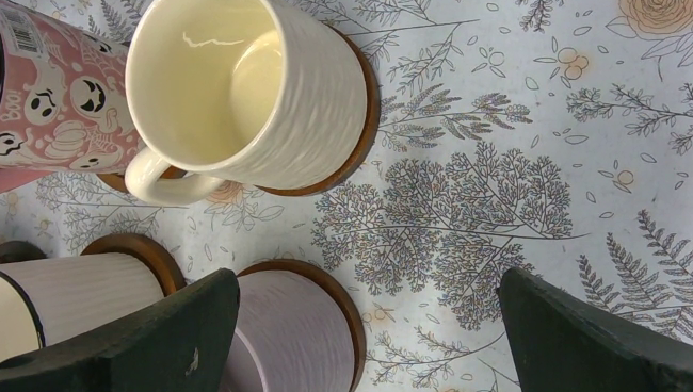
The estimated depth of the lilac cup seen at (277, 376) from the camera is 0.205 meters.
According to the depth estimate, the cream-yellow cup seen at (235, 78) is 0.290 meters from the camera.
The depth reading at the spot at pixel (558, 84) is 0.246 meters.
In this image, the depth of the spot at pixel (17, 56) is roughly 0.221 meters.
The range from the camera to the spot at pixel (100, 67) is 0.264 meters.
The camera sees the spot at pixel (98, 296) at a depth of 0.283 meters.
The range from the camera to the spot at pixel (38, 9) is 0.392 meters.
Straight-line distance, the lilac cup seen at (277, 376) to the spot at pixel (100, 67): 0.194 meters.
